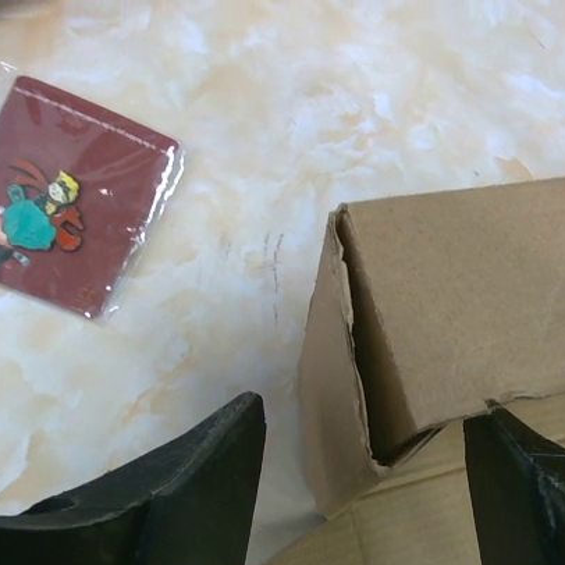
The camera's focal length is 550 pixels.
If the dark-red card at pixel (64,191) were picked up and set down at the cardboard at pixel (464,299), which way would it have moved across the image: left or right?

right

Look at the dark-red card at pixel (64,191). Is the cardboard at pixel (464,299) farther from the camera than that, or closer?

closer

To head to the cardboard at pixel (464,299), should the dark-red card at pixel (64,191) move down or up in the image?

down

